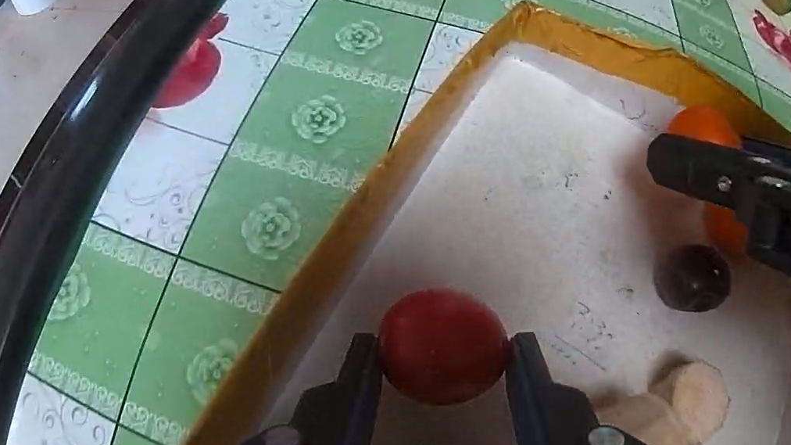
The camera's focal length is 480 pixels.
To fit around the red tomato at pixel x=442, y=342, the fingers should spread 2.9 cm.
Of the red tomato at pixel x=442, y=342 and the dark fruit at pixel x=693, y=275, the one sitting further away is the dark fruit.
